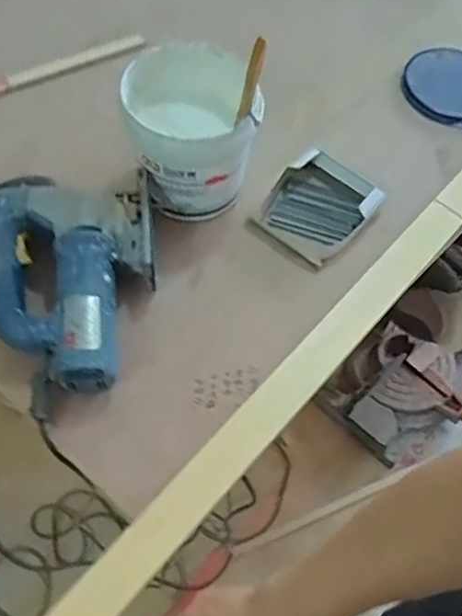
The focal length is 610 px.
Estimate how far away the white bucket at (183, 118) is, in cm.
75.6
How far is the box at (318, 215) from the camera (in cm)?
80.6
